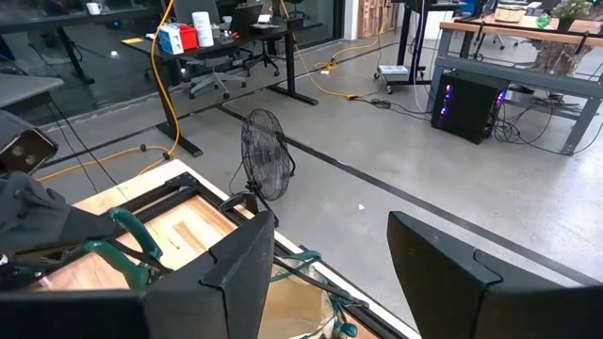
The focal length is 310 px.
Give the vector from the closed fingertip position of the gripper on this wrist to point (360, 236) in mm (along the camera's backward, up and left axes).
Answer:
(-1623, -364, -290)

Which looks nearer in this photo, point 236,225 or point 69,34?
point 236,225

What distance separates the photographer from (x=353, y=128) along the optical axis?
2.81 meters

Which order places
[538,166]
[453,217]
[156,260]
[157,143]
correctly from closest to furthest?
[156,260], [453,217], [538,166], [157,143]

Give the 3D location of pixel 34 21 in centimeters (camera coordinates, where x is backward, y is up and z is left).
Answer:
(-271.5, 133.1, 245.3)

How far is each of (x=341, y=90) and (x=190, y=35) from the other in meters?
1.89

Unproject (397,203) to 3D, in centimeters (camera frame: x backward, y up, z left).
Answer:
(-194.9, -22.1, -57.4)

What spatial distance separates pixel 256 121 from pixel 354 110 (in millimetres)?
1563

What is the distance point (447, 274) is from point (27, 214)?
0.988ft

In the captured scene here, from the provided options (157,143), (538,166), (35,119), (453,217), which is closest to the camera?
(453,217)

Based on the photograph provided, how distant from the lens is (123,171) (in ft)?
7.50

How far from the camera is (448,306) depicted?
0.07 m

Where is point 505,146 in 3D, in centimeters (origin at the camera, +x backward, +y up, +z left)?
(-247.8, 18.8, -162.1)

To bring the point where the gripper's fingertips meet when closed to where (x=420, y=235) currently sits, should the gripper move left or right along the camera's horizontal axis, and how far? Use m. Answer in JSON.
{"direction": "right", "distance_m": 0.020}

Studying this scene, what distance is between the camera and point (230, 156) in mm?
2432

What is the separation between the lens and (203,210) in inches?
26.77

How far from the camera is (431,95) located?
2973 mm

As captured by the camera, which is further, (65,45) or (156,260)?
(65,45)

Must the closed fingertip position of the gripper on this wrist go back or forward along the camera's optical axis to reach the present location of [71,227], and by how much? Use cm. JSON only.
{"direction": "forward", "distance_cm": 13.4}

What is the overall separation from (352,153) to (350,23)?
145.62 inches

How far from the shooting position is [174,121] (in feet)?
8.14

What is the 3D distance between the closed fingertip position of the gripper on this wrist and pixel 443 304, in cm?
4.5

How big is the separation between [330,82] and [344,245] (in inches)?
102.91

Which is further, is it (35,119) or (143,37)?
(35,119)

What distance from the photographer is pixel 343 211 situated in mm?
1911

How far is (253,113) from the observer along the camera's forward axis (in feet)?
5.96

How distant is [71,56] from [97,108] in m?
0.57
